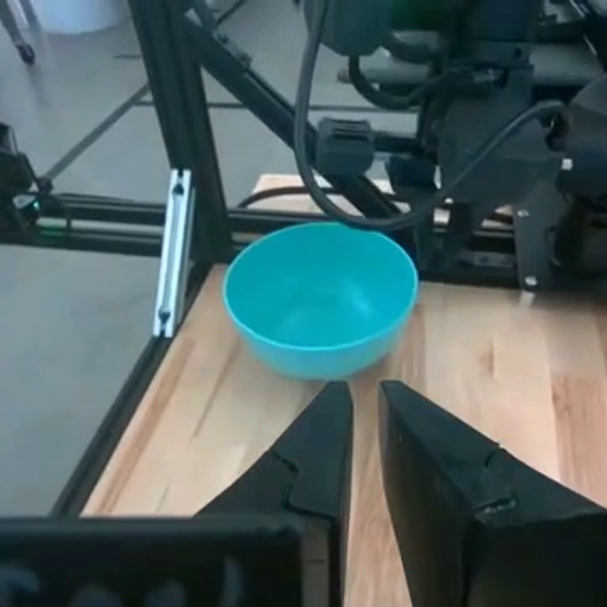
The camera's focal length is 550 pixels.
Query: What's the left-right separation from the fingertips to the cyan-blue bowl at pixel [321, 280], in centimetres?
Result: 0.2 cm left
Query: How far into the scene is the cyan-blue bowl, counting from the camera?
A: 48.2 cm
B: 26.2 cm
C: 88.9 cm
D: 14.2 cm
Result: A: 48.2 cm
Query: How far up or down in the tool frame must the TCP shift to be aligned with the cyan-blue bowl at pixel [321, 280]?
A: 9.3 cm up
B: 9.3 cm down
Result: B: 9.3 cm down
